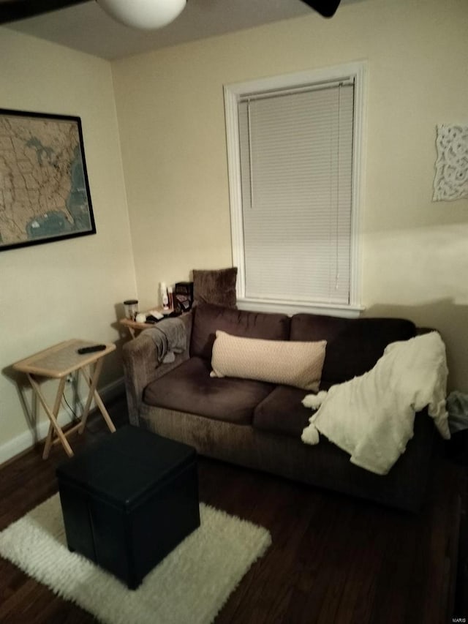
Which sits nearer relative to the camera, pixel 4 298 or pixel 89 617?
pixel 89 617

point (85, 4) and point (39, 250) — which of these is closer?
point (85, 4)

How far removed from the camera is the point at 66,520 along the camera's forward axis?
1967 mm

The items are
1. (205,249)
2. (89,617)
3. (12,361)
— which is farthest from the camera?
(205,249)

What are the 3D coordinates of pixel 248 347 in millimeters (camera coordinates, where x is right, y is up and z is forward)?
(88, -222, 2748)

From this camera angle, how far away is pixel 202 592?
178cm

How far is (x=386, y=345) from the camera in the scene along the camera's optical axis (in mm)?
2551

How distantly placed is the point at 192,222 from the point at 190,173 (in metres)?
0.36

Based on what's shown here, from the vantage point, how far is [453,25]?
90.6 inches

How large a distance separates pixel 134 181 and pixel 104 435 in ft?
6.32

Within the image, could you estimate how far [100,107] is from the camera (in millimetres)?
3270

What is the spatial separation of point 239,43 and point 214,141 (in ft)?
2.00

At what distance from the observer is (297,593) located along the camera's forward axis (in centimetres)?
177

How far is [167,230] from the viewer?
3.45 metres

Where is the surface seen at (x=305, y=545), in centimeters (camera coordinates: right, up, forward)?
(32, -105, 200)

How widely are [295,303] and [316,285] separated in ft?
0.65

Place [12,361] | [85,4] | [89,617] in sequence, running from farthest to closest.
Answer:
[12,361] > [85,4] > [89,617]

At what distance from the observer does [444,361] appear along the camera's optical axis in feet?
7.14

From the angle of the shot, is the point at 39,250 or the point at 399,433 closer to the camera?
the point at 399,433

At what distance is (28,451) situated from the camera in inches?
113

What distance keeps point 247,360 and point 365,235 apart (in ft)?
3.48

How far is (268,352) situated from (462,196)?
1.40m

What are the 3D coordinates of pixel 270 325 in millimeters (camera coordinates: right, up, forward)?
(237, -86, 2912)
